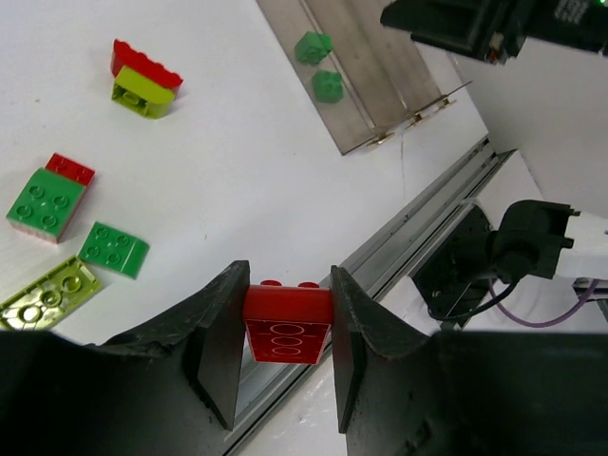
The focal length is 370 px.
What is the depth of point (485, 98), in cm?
67.8
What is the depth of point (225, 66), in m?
0.407
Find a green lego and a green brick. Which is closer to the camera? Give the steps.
Green lego: at (112, 249), depth ≈ 29.6 cm
Green brick: at (43, 209), depth ≈ 26.1 cm
Compare the depths: 26.1 < 29.6
Closer to the camera: green brick
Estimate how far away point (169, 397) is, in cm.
6.3
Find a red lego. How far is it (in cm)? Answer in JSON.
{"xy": [125, 56], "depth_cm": 32.1}
